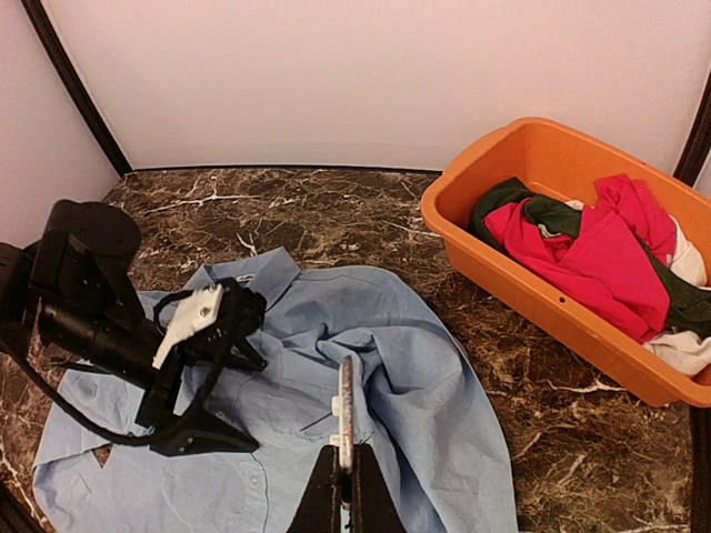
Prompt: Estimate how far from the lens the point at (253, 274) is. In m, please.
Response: I'd estimate 0.494 m.

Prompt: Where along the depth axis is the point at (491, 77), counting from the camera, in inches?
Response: Close to 18.3 in.

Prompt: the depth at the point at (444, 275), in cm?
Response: The depth is 46.3 cm.

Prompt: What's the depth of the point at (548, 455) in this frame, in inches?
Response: It's roughly 11.9 in from the lens.

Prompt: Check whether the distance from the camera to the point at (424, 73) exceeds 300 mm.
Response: yes

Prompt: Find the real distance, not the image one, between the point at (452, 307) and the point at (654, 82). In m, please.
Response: ~0.437 m

